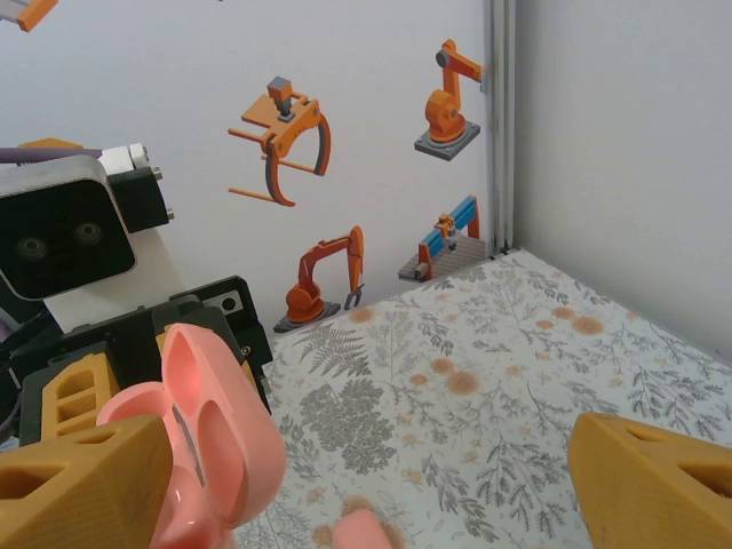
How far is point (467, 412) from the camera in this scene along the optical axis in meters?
0.53

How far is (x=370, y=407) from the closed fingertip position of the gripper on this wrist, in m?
0.48

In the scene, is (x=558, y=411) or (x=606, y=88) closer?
(x=558, y=411)

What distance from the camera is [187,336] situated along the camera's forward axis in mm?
118

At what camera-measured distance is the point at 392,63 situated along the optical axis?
67.5cm

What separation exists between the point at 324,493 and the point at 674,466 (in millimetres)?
451

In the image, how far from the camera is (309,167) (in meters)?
0.70

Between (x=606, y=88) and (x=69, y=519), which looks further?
(x=606, y=88)

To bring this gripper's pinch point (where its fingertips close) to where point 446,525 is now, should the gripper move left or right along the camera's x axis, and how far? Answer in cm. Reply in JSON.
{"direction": "right", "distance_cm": 7.3}

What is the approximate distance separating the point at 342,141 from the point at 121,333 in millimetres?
571

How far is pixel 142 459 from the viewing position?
3.31 inches

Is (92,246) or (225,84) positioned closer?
(92,246)

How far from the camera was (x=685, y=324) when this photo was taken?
0.61m

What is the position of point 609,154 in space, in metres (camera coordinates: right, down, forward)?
(0.347, -0.170, 0.643)

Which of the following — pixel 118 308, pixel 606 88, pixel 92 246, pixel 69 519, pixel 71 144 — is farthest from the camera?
pixel 606 88

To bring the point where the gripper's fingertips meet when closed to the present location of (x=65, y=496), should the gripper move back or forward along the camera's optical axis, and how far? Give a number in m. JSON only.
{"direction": "back", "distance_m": 0.030}

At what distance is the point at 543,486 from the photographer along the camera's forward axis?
43.4 centimetres

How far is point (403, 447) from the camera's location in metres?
0.50

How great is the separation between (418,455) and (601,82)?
550 millimetres

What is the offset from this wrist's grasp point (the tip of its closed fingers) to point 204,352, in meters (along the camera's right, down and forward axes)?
(-0.041, -0.014, 0.018)

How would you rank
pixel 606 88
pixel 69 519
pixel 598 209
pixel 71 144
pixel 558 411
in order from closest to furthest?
pixel 69 519 < pixel 558 411 < pixel 71 144 < pixel 606 88 < pixel 598 209

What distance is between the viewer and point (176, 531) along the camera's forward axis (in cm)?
9.1

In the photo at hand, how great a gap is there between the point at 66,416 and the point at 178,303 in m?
0.06

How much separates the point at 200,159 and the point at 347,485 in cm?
46.8

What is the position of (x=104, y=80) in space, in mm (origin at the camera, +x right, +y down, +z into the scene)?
(-324, -238, 552)

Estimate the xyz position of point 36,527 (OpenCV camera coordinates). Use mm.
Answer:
(-43, 33, 59)

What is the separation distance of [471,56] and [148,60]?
0.47 metres
